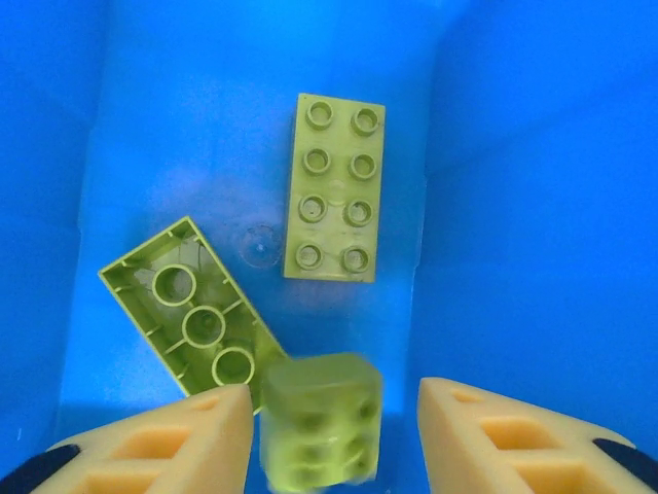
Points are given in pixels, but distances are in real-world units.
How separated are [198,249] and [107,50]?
81 millimetres

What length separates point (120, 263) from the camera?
123mm

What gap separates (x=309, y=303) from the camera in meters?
0.153

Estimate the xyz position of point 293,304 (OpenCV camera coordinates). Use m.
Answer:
(-0.014, 0.021, 0.152)

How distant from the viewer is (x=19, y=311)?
0.116 meters

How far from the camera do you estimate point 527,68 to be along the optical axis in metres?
0.108

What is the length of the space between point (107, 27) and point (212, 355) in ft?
0.400

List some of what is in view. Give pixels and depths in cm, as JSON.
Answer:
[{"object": "upturned brick", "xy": [189, 309], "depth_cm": 13.1}]

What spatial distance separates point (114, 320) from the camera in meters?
0.140

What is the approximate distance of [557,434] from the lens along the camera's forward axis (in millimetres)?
65

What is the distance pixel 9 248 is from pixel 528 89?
147 mm

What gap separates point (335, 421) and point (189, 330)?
0.055 metres

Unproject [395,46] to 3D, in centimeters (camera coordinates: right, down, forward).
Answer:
(2.6, -8.1, 16.2)

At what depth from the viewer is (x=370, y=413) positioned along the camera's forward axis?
4.07 inches

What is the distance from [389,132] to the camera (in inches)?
6.36

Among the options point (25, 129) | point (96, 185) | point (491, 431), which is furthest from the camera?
point (96, 185)

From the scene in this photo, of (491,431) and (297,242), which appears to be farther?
(297,242)

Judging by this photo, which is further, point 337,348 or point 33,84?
point 337,348
